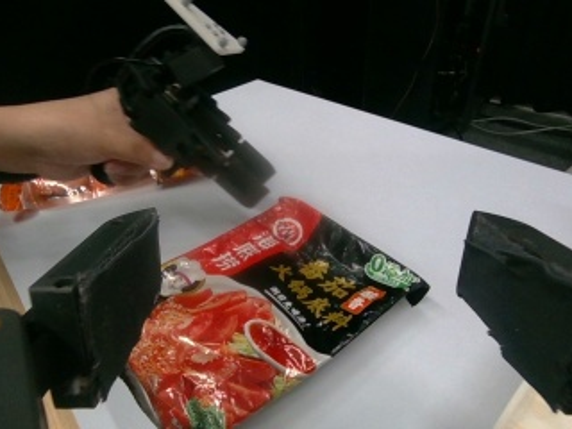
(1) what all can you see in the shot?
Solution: A red and black food packet on a white table, another orange-red packet behind it, a hand holding a black device, and two black gripper jaws at the edges.
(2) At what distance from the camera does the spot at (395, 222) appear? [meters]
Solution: 0.380
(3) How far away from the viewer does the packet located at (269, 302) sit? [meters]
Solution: 0.275
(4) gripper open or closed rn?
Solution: open
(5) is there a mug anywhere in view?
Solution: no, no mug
